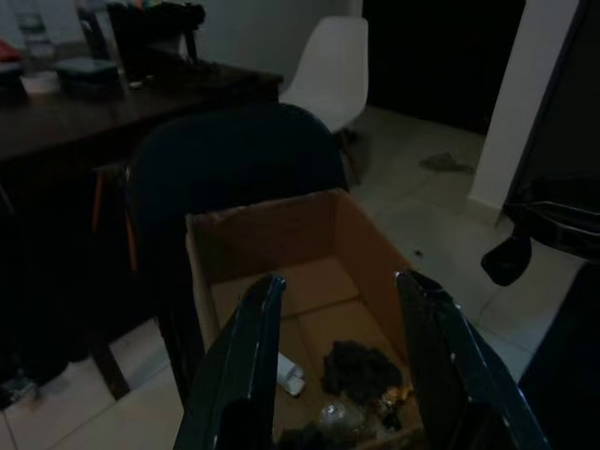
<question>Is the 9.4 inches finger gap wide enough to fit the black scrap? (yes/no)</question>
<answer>yes</answer>
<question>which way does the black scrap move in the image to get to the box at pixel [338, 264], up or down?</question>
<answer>up</answer>
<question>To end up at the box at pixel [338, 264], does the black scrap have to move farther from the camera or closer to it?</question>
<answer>farther</answer>
